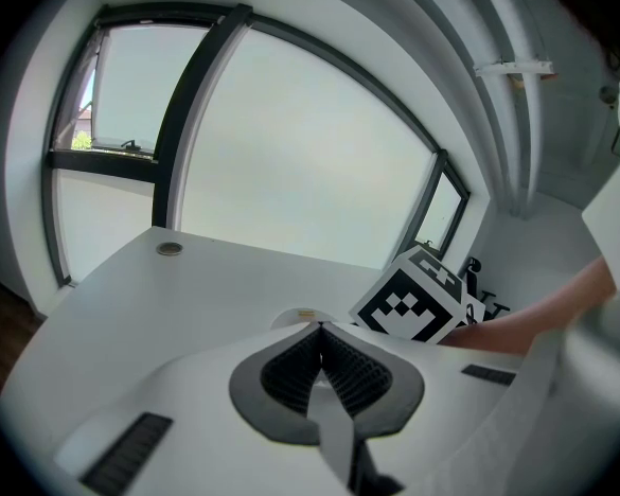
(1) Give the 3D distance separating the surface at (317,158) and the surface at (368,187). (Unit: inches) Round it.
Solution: 16 inches or so.
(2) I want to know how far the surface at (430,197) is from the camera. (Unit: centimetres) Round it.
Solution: The surface at (430,197) sits about 112 centimetres away.
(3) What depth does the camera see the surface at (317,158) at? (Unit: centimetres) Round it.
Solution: Somewhere near 78 centimetres.
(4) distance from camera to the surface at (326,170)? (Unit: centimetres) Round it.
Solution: I'd estimate 83 centimetres.
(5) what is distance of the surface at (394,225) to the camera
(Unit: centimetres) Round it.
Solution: 120 centimetres, roughly.
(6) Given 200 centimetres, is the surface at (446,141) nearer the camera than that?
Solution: yes
